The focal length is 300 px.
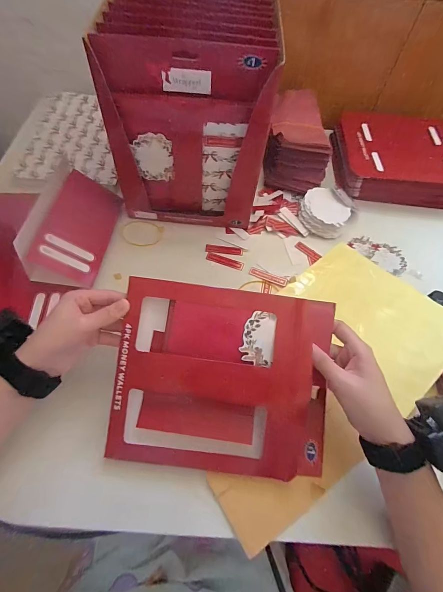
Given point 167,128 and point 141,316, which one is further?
point 167,128

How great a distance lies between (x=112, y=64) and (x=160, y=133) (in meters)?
0.082

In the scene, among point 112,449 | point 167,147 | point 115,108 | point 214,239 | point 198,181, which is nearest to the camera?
point 112,449

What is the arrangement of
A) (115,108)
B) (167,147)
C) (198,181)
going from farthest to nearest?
1. (198,181)
2. (167,147)
3. (115,108)

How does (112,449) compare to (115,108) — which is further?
(115,108)

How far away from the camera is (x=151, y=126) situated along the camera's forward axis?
0.365 meters

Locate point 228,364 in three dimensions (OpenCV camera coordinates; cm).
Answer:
(0.8, 7.8, 33.6)

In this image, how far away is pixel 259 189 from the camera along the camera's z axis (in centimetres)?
55.8

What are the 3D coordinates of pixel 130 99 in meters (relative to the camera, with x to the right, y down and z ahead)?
(-0.106, -0.226, 0.341)

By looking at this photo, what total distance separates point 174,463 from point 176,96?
41.6 cm

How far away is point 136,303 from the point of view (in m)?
0.319

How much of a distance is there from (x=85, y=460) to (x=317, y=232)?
0.458 metres

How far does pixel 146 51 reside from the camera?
314 mm

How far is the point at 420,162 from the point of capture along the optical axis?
1.935 feet

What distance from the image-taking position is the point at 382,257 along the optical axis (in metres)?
0.493

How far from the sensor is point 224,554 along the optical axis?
1.302 feet

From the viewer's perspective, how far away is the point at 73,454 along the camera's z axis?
31.7 cm

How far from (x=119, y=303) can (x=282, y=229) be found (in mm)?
306

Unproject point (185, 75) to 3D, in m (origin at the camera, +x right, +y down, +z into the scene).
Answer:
(-0.041, -0.248, 0.332)

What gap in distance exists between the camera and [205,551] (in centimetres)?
40.0

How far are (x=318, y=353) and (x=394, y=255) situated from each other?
0.300 m

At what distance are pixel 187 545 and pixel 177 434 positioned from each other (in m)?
0.206
